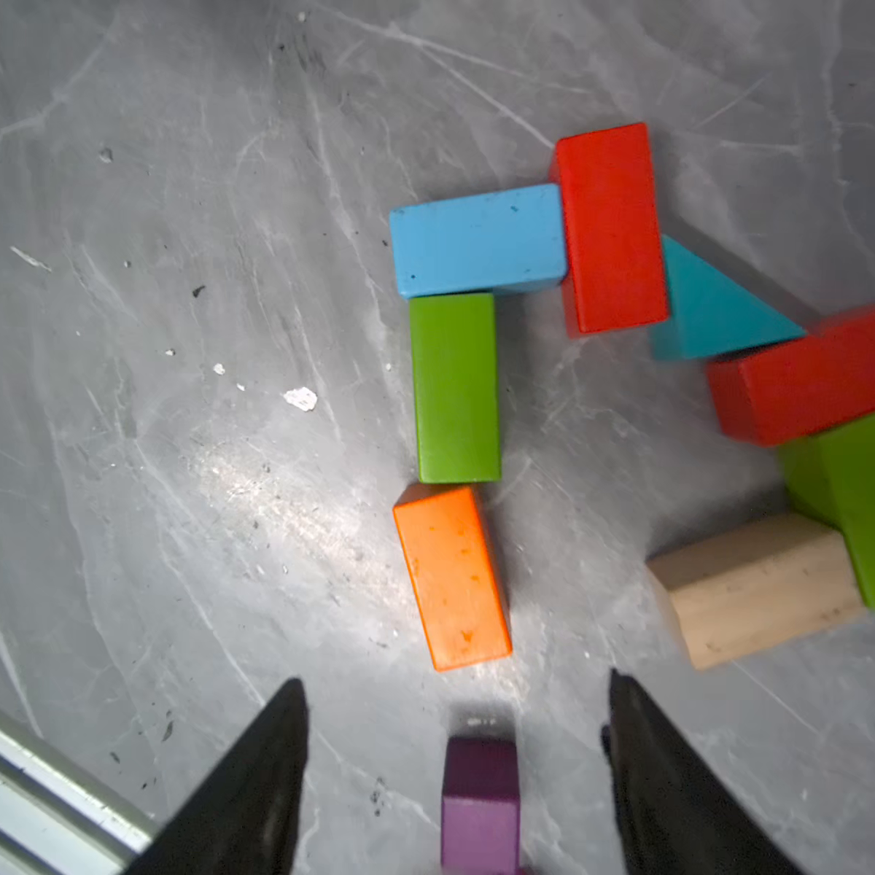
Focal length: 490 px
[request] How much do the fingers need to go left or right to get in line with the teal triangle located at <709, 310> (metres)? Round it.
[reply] In the left-right direction, the teal triangle located at <709, 310> is displaced from the claw by 0.09 metres right.
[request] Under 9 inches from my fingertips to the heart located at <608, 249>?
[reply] yes
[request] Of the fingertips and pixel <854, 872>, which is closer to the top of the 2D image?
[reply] The fingertips are closer to the top edge than pixel <854, 872>.
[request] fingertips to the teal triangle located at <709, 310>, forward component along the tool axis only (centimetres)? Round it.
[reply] The remaining forward travel before the fingers are even with the teal triangle located at <709, 310> is 10 centimetres.
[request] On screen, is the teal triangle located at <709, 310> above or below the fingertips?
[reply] The teal triangle located at <709, 310> appears above the fingertips in the image.
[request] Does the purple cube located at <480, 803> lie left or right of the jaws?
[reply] To bring the tool in line with the purple cube located at <480, 803>, nudge it right.
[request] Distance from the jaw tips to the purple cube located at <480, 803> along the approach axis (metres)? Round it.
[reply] Along the tool axis, the purple cube located at <480, 803> sits beyond the tool tip by 0.04 metres.
